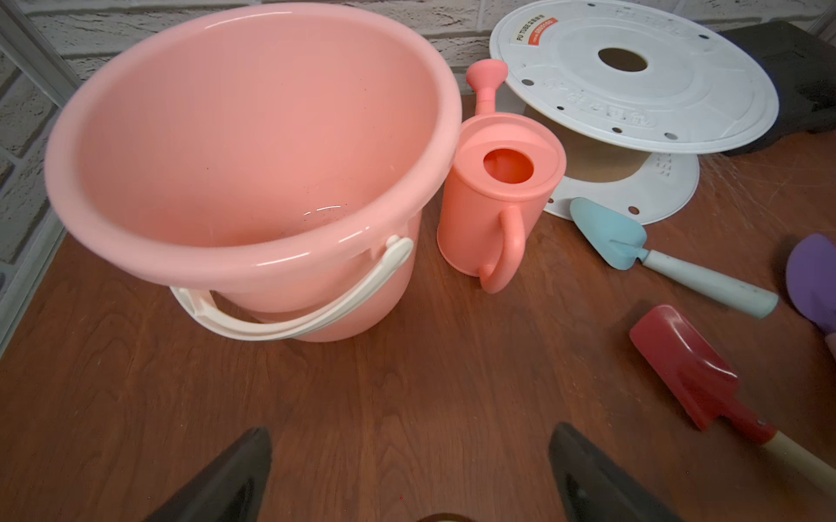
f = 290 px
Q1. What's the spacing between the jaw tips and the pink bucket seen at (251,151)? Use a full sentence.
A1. The pink bucket seen at (251,151) is located 0.259 m from the end effector's fingertips.

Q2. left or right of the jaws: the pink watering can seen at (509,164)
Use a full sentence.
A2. With the gripper as reference, the pink watering can seen at (509,164) sits to the right.

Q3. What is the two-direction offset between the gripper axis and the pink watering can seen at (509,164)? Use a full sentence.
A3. The sideways and vertical offset from the gripper's axis to the pink watering can seen at (509,164) is 0.083 m to the right and 0.051 m up.

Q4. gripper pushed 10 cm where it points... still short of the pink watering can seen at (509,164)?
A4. Yes.

